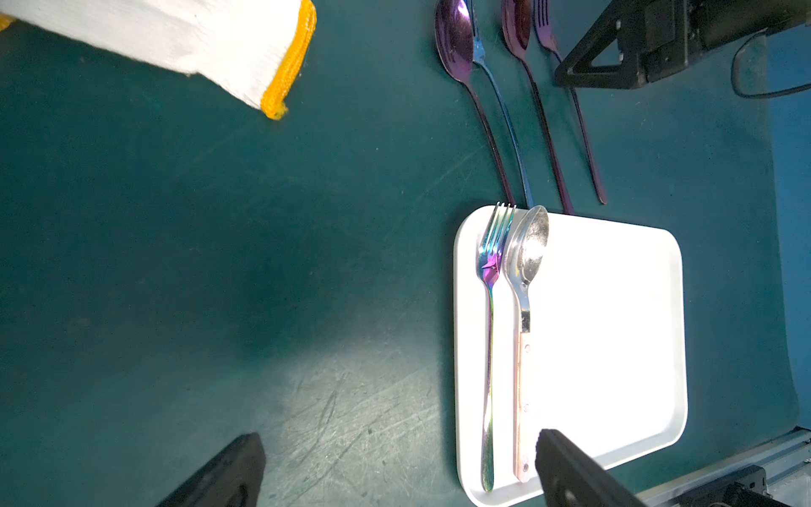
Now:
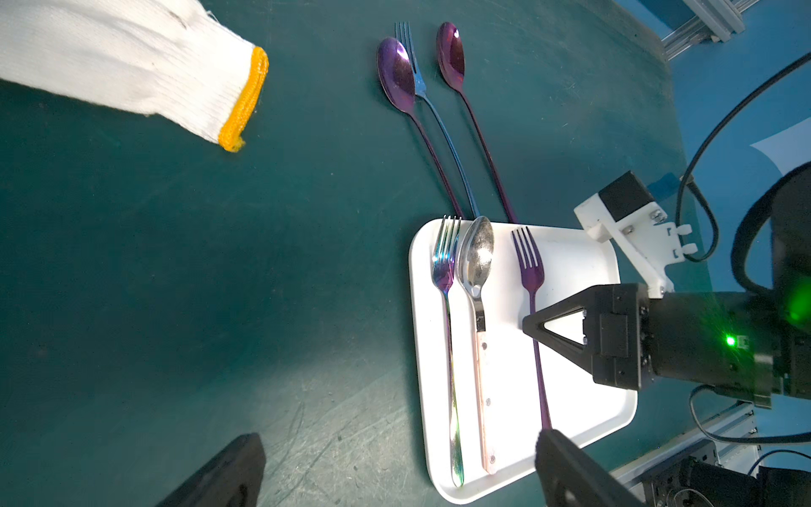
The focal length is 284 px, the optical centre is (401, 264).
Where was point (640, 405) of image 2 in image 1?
[689, 425]
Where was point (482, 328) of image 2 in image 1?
[526, 329]
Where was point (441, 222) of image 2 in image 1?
[493, 209]
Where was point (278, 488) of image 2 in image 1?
[306, 476]
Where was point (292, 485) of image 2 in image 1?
[320, 474]
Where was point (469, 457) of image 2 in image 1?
[501, 463]
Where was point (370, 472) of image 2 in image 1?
[398, 468]
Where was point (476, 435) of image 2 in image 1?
[510, 441]
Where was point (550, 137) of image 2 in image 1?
[619, 118]
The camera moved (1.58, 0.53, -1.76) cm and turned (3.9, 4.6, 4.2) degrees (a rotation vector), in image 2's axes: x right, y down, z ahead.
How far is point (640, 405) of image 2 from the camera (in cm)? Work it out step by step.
In image 1: (689, 425)
Lens distortion: small, but non-square pixels can throw off triangulation
Estimated depth ≈ 36.5 cm
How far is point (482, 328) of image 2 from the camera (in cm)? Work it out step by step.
In image 1: (526, 329)
Lens distortion: small
Without the rotation = (526, 329) rotated by (-3.9, -4.6, -4.2) degrees = (506, 339)
Parallax in x = 506 - 482 = 24 px
Pixels from centre = 506 - 401 = 105 px
Depth = (focal length * move right - pixels from centre * move ahead) / parallax = (284 * 1.58 - 105 * (-1.76)) / 24 = (448.72 - (-184.8)) / 24 = 633.52 / 24 = 26.4 cm
